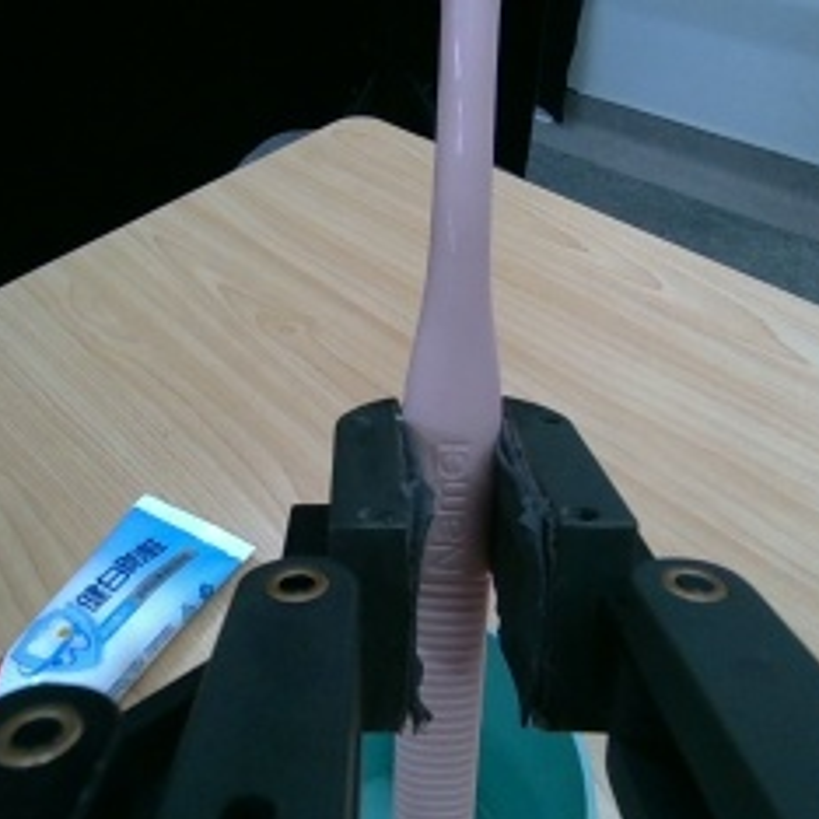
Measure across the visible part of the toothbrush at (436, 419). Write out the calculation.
True size: about 1.1 cm
Endpoints: (403, 418), (498, 421)
Size in the image = sqrt((498 - 403)^2 + (421 - 418)^2) = 95 px
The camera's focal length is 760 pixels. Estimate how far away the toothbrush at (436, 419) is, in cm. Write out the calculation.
Distance from the camera = focal length * true size / size in the image = 760 * 1.1 / 95 = 8.8 cm
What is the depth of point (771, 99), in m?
1.425
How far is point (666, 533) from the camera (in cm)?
31.0
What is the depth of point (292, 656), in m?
0.062
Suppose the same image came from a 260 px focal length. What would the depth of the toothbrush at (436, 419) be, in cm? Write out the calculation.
Distance from the camera = focal length * true size / size in the image = 260 * 1.1 / 95 = 3.0 cm
